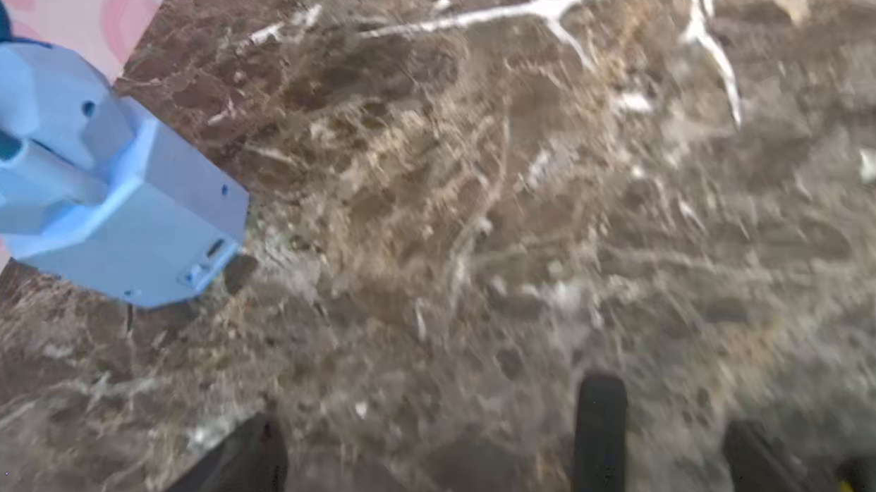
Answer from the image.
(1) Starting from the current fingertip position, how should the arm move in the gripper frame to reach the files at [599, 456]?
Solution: Right: 0.029 metres / down: 0.042 metres / forward: 0.026 metres.
